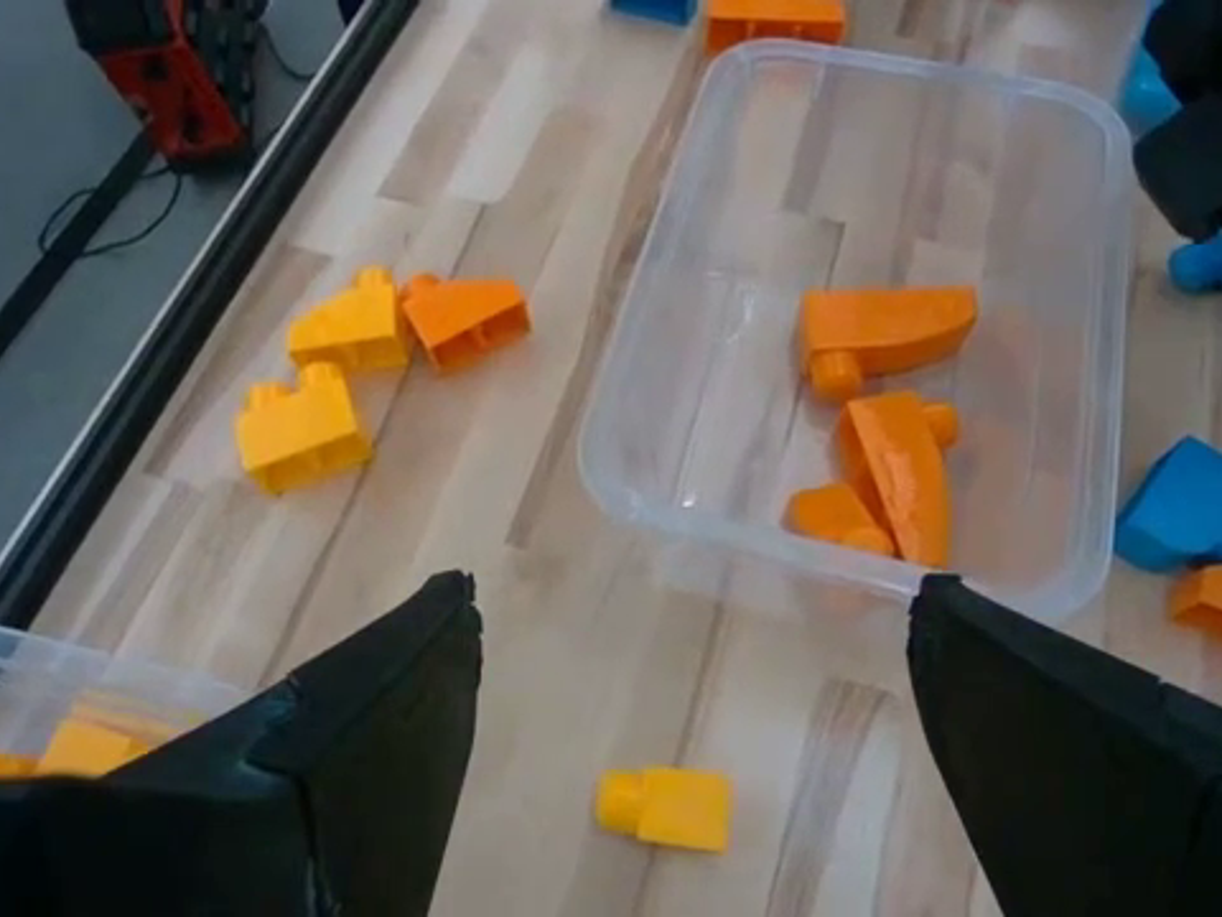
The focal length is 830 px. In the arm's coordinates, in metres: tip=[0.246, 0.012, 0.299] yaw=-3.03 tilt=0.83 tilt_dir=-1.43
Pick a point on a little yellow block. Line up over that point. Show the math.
Little yellow block: at (663, 808)
Going straight down, the gripper lands at: (667, 805)
Offset right in the picture ≈ -0.002 m
Offset up in the picture ≈ -0.001 m
Picture right, in the arm's axes = (cos(yaw), sin(yaw)) = (cos(-3.03), sin(-3.03)) = (-0.994, -0.111)
Picture up, in the arm's axes = (-sin(yaw), cos(yaw)) = (0.111, -0.994)
Move = offset right × picture right + offset up × picture up = -0.002 × (-0.994, -0.111) + (-0.001) × (0.111, -0.994) = (0.002, 0.001) m
Goal = tip + move = (0.246, 0.012) + (0.002, 0.001) = (0.248, 0.013) m
Distance to move = √(0.002² + 0.001²) = 0.002 m
Already lined up (within 0.02 m)? 0.002 < 0.02, so yes
